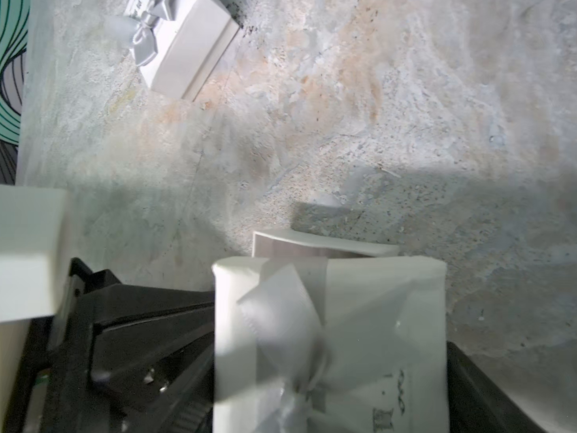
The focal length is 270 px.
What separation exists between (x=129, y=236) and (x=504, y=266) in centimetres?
30.8

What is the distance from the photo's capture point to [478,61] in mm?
114

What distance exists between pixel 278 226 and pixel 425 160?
0.099m

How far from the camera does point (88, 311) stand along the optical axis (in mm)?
145

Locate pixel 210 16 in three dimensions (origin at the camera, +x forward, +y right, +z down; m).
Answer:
(0.193, -0.053, -0.132)

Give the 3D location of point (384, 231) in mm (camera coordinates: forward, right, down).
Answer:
(139, 53, 8)

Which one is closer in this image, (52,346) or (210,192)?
(52,346)

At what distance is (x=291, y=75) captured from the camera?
178 millimetres

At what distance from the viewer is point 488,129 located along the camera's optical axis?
0.112 meters

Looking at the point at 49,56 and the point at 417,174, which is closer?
the point at 417,174

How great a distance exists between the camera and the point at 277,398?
74 millimetres

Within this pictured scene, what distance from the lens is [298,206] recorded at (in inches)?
6.76

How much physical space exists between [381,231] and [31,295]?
0.138 meters

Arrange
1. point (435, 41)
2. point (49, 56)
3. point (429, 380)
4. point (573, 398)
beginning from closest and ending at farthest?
point (429, 380) < point (573, 398) < point (435, 41) < point (49, 56)

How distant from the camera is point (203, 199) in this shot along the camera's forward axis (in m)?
0.225

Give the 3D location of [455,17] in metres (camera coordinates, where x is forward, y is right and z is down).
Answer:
(0.120, 0.084, -0.094)

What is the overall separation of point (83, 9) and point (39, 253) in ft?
1.393

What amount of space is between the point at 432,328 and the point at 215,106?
0.692 feet

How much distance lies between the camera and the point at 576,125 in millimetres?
93

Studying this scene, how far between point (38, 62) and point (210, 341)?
20.29 inches

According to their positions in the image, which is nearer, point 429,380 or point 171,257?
point 429,380

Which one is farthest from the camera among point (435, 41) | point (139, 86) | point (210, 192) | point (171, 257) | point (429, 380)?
point (139, 86)

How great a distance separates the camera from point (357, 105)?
0.150 meters
